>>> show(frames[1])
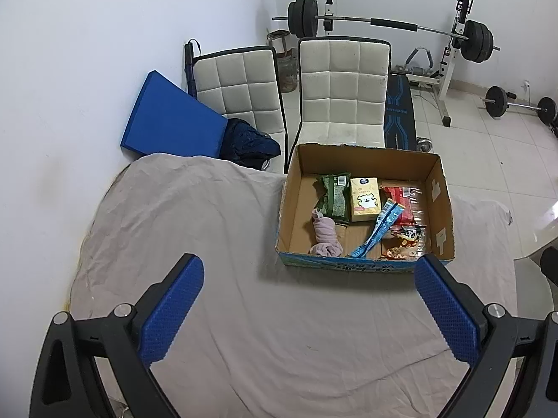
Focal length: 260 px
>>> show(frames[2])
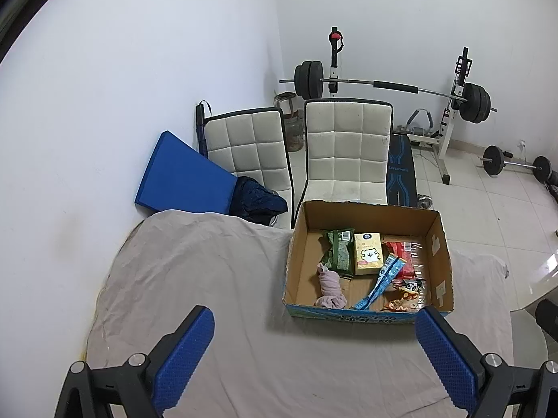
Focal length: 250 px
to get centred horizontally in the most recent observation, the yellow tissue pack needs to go left.
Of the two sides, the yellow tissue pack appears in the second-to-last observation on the right.
